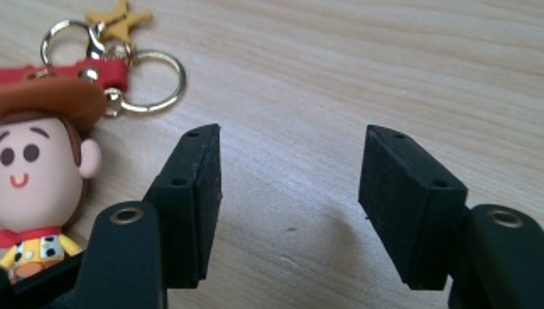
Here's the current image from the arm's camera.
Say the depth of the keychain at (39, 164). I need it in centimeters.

9.9 cm

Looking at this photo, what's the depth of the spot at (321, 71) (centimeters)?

14.7 cm

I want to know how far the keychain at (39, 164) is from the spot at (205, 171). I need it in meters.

0.054 m

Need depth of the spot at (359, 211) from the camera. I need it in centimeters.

12.0 cm

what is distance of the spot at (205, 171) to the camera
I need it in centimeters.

7.8 cm

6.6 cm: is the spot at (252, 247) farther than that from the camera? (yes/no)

Yes

